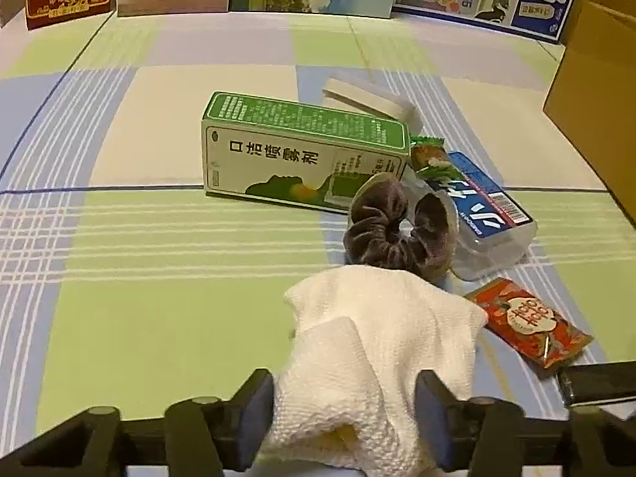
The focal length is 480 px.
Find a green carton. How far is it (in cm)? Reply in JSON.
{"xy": [296, 160], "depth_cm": 25.9}
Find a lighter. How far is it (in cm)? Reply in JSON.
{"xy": [614, 380], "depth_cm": 21.9}
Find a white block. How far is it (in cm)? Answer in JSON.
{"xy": [369, 97], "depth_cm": 28.4}
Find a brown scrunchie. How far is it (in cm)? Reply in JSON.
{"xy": [398, 237], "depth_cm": 24.0}
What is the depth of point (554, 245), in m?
0.302
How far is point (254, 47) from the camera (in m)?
0.427
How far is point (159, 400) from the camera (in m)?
0.187
